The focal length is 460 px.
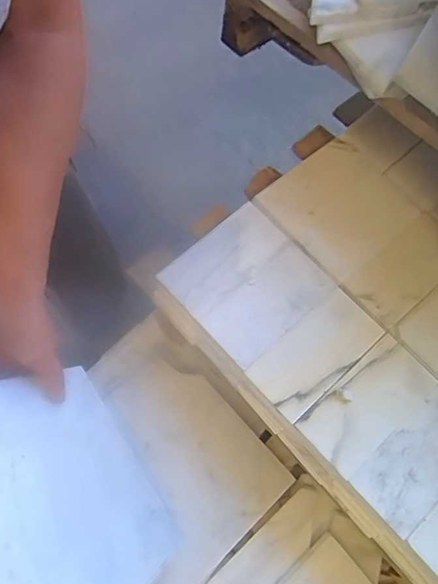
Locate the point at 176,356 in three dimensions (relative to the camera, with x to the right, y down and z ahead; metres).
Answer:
(-0.060, 0.091, 0.647)

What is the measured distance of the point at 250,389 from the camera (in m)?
0.52

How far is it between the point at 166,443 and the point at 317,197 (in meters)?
0.37

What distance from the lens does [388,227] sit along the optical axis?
1.918 feet

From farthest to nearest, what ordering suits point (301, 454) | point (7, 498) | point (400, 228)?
point (400, 228) → point (301, 454) → point (7, 498)

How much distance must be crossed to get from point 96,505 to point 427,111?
0.52 m

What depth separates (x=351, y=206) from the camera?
602 millimetres

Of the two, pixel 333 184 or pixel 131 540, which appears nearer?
pixel 131 540

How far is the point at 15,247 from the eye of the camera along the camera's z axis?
41.7 cm

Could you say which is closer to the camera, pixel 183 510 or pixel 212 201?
pixel 183 510

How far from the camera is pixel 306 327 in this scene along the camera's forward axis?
0.52m

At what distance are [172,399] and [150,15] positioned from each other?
2036 mm

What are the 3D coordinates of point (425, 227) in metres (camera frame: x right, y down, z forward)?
(0.262, -0.081, 0.580)

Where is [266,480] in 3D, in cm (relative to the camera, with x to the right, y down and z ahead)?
(6.0, 23.7, 56.9)

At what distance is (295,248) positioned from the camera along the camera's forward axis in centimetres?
55.8

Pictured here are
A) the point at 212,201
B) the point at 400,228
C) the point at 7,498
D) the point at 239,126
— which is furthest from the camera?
the point at 239,126

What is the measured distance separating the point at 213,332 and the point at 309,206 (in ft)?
0.70

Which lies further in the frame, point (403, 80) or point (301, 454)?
point (301, 454)

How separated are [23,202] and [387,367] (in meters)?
0.40

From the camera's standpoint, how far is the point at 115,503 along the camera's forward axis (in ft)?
1.56

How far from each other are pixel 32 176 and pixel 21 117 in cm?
4.6

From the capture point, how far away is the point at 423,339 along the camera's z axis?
51.0cm

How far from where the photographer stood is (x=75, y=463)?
466 mm
